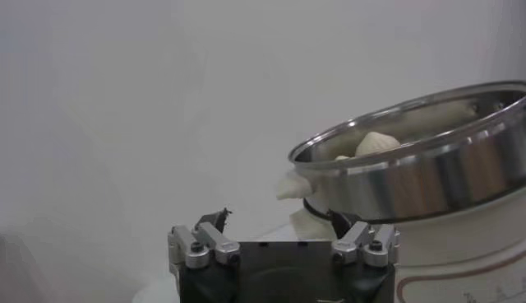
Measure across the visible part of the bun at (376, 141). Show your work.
Real size: about 5.6 cm
Edge pixels: (357, 145), (393, 138)
Size in pixels = sqrt((393 - 357)^2 + (145 - 138)^2) = 37 px
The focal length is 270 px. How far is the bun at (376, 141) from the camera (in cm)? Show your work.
Distance from the camera = focal length * real size / size in pixels = 270 * 5.6 / 37 = 40.9 cm
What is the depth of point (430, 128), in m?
0.443
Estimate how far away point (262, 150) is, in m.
0.679
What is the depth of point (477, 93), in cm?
37.3
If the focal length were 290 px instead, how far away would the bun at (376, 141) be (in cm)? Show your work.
Distance from the camera = focal length * real size / size in pixels = 290 * 5.6 / 37 = 43.9 cm
